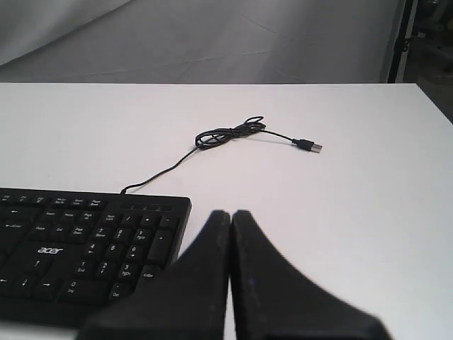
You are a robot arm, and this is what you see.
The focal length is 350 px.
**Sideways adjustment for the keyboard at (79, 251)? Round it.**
left: 13 cm

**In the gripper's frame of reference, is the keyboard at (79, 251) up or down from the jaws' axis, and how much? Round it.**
down: 12 cm

